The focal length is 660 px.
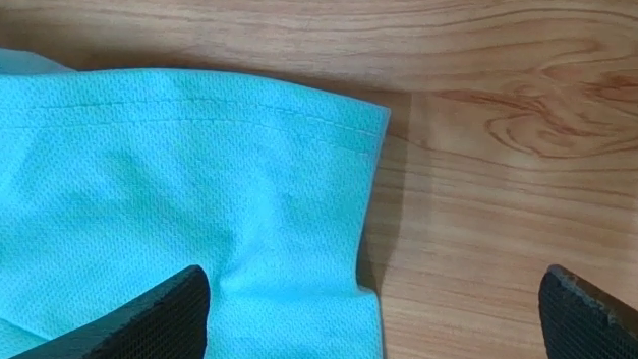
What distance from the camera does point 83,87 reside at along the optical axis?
20.2cm

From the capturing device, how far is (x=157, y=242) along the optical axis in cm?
21.7

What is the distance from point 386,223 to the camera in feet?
0.669

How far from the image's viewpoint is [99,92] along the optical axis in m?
0.202

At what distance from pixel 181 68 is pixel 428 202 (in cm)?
8.7

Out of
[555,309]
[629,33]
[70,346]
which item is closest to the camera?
[70,346]

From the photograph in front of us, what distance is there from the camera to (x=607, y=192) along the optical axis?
0.178 metres

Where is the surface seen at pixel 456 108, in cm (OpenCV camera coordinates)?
(3.9, -2.0, 18.5)

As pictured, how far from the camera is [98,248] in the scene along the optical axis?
221mm

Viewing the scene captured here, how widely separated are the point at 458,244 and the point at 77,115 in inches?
4.81

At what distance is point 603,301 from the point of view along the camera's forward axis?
11.0cm

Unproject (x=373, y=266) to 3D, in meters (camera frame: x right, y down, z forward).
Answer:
(0.018, 0.028, 0.211)

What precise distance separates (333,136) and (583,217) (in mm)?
76

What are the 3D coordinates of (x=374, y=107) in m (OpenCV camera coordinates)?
(0.016, -0.020, 0.185)

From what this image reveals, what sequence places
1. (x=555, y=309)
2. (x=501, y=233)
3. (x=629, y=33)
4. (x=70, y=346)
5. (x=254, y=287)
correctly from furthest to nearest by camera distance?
(x=254, y=287) > (x=501, y=233) > (x=629, y=33) > (x=555, y=309) > (x=70, y=346)

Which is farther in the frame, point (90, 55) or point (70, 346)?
point (90, 55)

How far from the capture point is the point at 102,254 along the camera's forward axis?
222mm

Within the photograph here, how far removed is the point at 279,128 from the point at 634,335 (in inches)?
4.85

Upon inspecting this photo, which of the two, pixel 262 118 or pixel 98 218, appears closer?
pixel 262 118

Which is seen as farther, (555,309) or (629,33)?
(629,33)

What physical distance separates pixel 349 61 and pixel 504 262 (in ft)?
0.250

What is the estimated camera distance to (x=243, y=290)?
0.720 ft
